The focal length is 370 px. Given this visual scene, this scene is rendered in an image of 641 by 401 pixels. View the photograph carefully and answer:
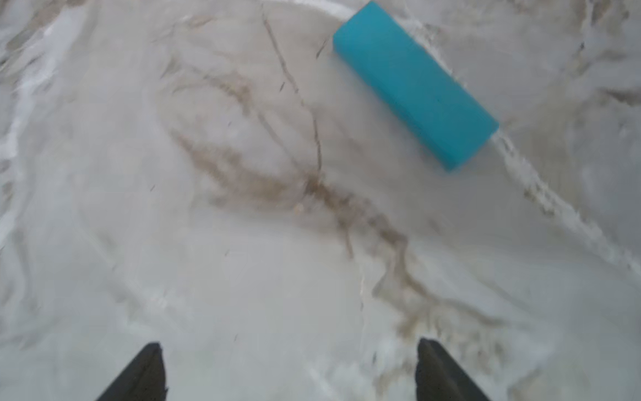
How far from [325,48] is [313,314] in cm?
13.2

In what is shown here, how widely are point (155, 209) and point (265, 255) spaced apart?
0.063 m

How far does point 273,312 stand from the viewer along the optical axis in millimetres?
186

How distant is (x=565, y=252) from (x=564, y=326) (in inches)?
1.22

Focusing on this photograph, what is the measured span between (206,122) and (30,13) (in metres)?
0.137

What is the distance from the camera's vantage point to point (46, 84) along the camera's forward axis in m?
0.202

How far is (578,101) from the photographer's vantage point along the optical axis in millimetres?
198

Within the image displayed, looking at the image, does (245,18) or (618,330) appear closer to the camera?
(618,330)

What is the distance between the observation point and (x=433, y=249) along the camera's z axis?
189mm

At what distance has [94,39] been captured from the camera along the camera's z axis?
0.672 feet

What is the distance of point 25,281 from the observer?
0.189 m

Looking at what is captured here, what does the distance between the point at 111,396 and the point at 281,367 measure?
0.114 m

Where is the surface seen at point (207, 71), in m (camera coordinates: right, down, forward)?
(-0.065, -0.069, 0.202)

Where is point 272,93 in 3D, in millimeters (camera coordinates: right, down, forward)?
(-27, -56, 200)

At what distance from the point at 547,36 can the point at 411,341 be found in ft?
0.544

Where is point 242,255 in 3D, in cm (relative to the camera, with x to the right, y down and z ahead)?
(-4.1, 2.5, 19.0)

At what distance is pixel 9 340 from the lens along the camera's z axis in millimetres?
185

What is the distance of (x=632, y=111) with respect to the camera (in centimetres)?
19.7

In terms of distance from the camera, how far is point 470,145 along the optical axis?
181 mm
